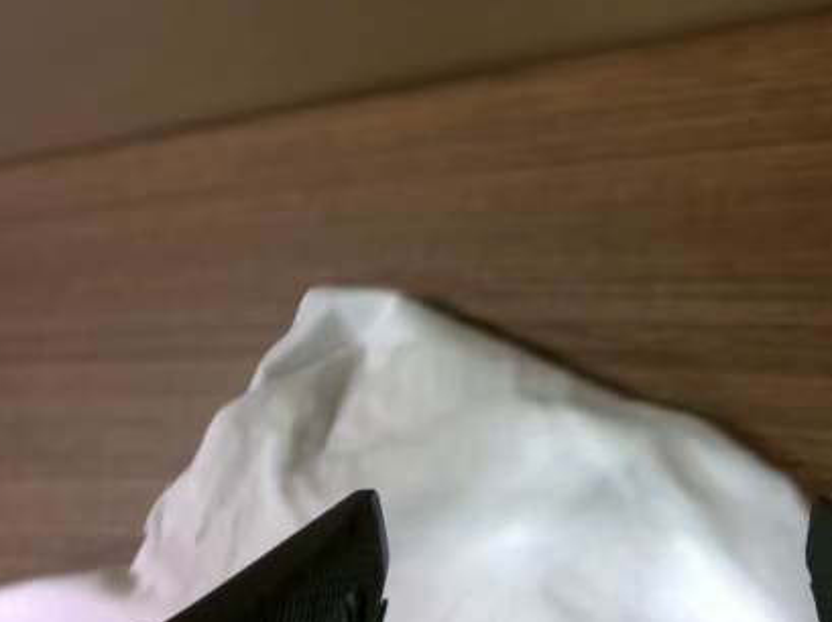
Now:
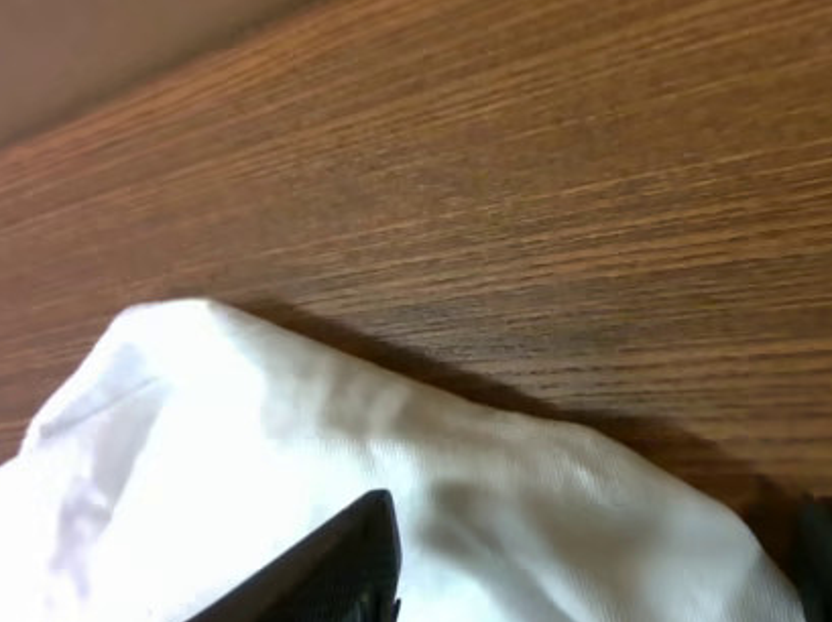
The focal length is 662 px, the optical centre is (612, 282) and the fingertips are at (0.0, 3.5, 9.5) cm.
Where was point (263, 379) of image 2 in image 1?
[456, 355]
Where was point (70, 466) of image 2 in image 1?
[294, 402]
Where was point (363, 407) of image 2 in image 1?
[541, 387]
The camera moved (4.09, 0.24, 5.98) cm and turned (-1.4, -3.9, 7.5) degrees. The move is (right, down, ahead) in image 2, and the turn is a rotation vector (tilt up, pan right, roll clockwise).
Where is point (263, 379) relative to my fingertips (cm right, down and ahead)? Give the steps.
In image 1: (456, 355)
Lens distortion: small
With the camera's turn undone = (456, 355) rotated by (1.4, 3.9, -7.5) degrees = (513, 354)
Parallax in x = 513 − 263 = 250 px
Pixels from centre = 513 − 612 = -99 px
Depth = (focal length × move right − pixels from centre × move ahead) ÷ parallax = (662 × 4.09 − (-99) × 5.98) ÷ 250 = (2707.58 − (-592.02)) ÷ 250 = 3299.6 ÷ 250 = 13.2 cm
Right of the camera = (x − centre x) × depth ÷ focal length = (263 − 612) × 13.2 ÷ 662 = -7.0 cm
Down from the camera = (y − centre y) × depth ÷ focal length = (379 − 282) × 13.2 ÷ 662 = 1.9 cm
Offset = (right, down, depth) − fingertips = (-7.0, 1.9, 13.2) − (0.0, 3.5, 9.5) = (-7.0, -1.6, 3.7) cm
Would closing now pinch that exact spot? no
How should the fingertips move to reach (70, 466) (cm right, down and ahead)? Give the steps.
In image 1: (294, 402)
Lens distortion: small
With the camera's turn undone = (294, 402) rotated by (1.4, 3.9, -7.5) degrees = (366, 418)
Parallax in x = 366 − 70 = 296 px
Pixels from centre = 366 − 612 = -246 px
Depth = (focal length × move right − pixels from centre × move ahead) ÷ parallax = (662 × 4.09 − (-246) × 5.98) ÷ 296 = (2707.58 − (-1471.08)) ÷ 296 = 4178.66 ÷ 296 = 14.1 cm
Right of the camera ≈ -11.7 cm
Down from the camera ≈ 4.0 cm
Offset = (right, down, depth) − fingertips = (-11.7, 4.0, 14.1) − (0.0, 3.5, 9.5) = (-11.7, 0.5, 4.6) cm
Would closing now pinch that exact spot? no
